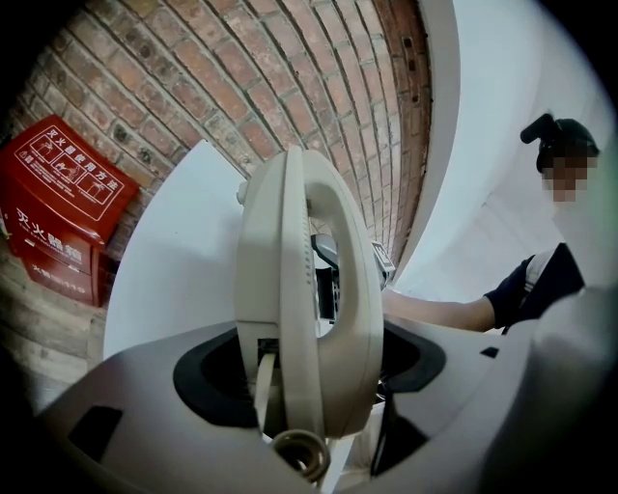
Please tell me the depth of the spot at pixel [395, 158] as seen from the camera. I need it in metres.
0.488 m
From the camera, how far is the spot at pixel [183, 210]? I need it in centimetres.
13.7 cm
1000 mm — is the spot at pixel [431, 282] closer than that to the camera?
No
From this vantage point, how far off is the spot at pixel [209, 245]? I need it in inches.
6.2 in
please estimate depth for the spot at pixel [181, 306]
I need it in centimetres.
8.9 cm
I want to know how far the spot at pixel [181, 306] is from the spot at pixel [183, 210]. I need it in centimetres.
11.1 cm
